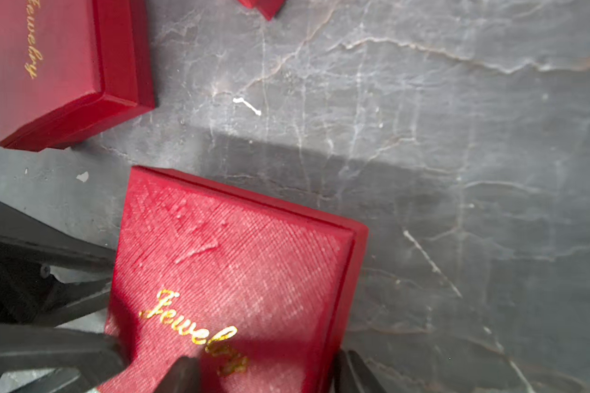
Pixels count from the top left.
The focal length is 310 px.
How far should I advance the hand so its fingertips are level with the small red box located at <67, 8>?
0.089 m

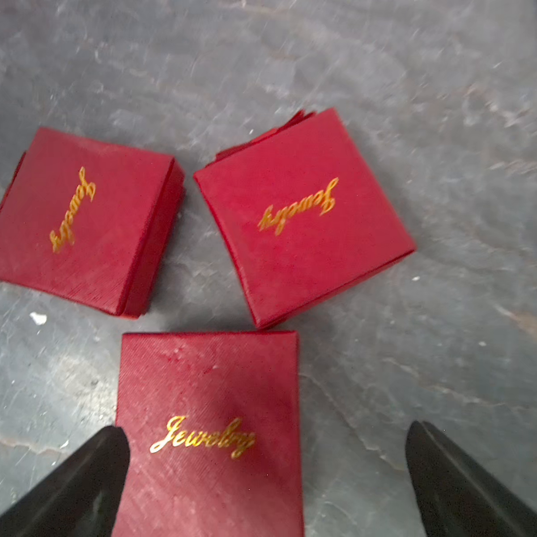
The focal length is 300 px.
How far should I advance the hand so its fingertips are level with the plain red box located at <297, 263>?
0.067 m

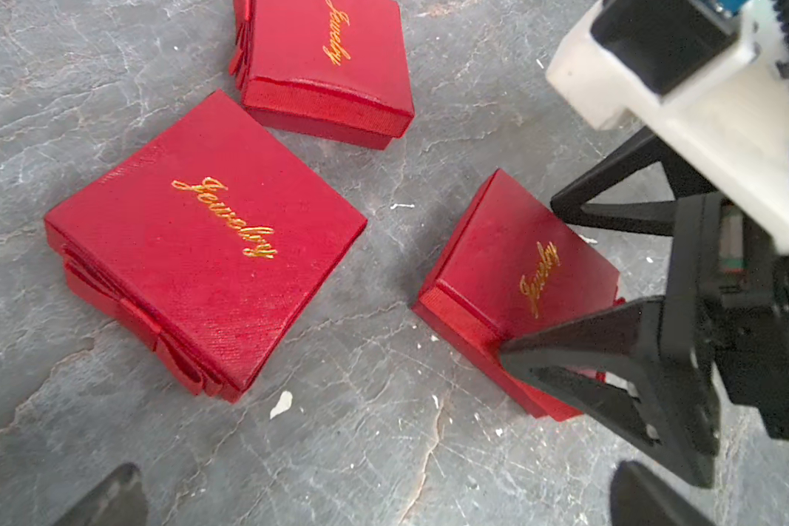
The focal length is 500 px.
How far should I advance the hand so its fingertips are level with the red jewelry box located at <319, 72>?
0.180 m

